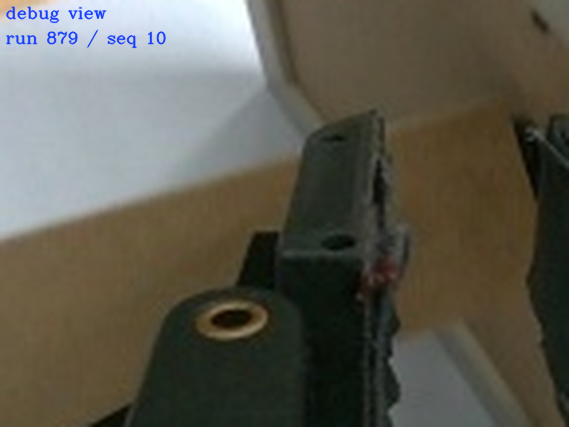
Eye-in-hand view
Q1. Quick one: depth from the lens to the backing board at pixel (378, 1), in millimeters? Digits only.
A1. 202

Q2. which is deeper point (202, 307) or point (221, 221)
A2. point (221, 221)

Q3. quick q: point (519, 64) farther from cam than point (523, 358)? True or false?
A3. false

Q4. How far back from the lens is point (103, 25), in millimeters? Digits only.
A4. 343

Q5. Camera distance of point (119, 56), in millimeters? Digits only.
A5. 335

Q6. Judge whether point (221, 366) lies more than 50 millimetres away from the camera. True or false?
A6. true

